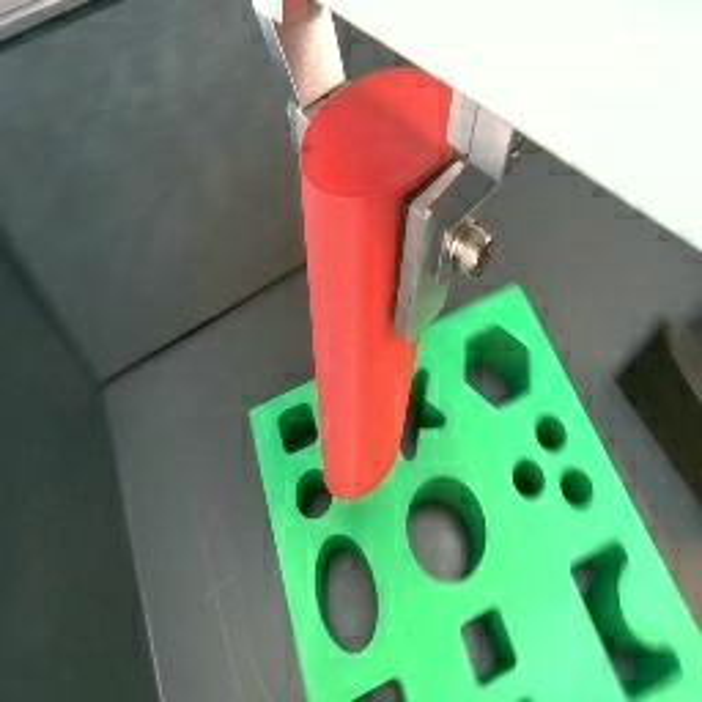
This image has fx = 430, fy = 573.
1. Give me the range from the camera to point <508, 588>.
About 26.9 cm.
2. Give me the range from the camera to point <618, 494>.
About 28.5 cm.
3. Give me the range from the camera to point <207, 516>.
About 35.0 cm.
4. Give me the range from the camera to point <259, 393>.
About 38.7 cm.
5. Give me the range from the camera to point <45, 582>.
About 26.8 cm.
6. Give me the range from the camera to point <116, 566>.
About 32.5 cm.
